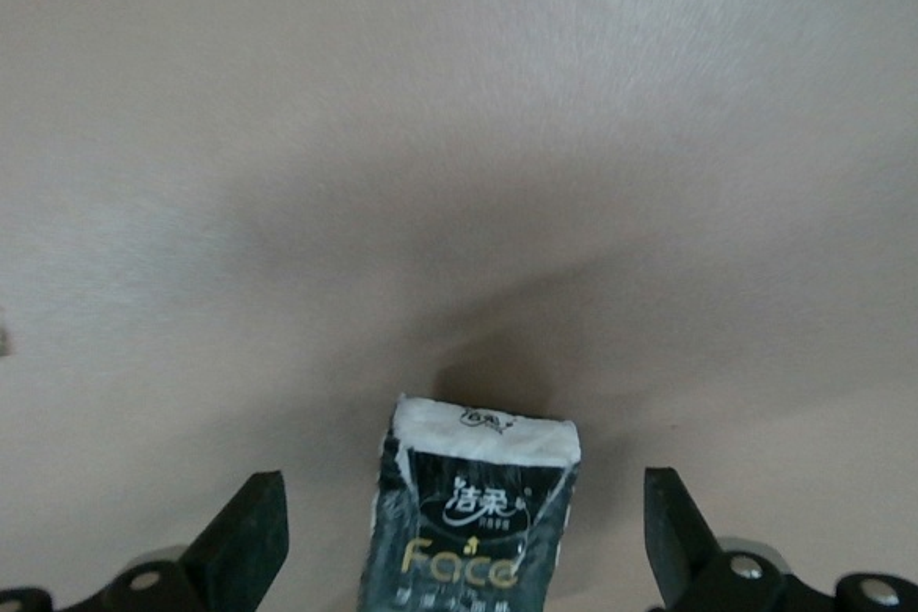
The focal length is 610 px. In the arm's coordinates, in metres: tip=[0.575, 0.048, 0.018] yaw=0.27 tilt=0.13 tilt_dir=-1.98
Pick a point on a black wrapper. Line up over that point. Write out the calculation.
Black wrapper: pixel (471, 542)
Going straight down, the gripper lands at: (466, 477)
Offset right in the image ≈ 0.001 m
Offset up in the image ≈ -0.018 m
Image right, in the arm's axes = (cos(yaw), sin(yaw)) = (cos(0.27), sin(0.27)) = (0.964, 0.267)
Image up, in the arm's axes = (-sin(yaw), cos(yaw)) = (-0.267, 0.964)
Move = offset right · image right + offset up · image up = 0.001 · (0.964, 0.267) + (-0.018) · (-0.267, 0.964) = (0.006, -0.017) m
Target = tip + move = (0.575, 0.048) + (0.006, -0.017) = (0.581, 0.031) m
Length of the move = √(0.006² + (-0.017)²) = 0.018 m
Lined up before the move (within 0.02 m)? 0.018 < 0.02, so yes
